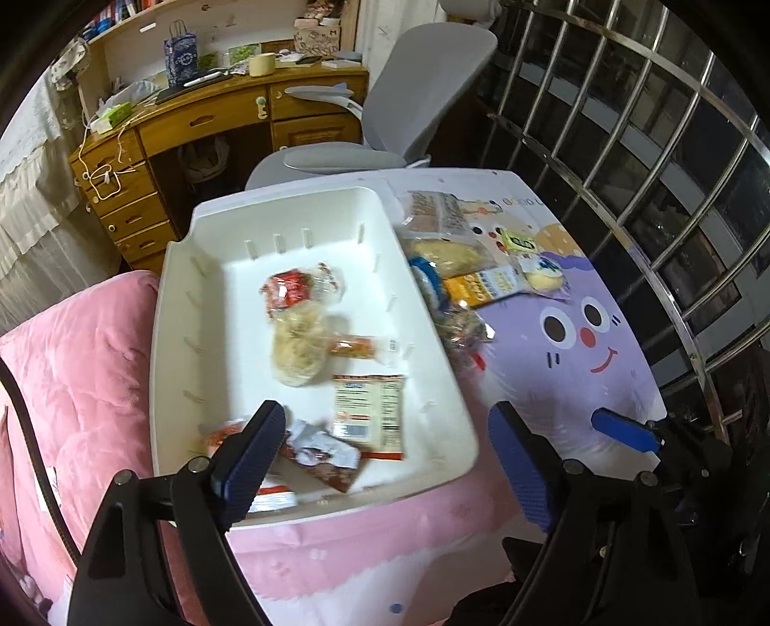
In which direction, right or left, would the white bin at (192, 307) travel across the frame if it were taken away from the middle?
left

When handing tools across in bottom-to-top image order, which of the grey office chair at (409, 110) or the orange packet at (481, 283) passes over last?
the grey office chair

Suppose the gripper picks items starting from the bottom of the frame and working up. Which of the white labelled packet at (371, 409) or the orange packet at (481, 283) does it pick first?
the white labelled packet

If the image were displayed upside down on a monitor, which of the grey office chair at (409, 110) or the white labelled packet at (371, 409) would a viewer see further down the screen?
the grey office chair

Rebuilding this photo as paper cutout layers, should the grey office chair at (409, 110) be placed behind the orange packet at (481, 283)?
yes

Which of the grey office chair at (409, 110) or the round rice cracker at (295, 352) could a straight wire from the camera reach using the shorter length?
the round rice cracker

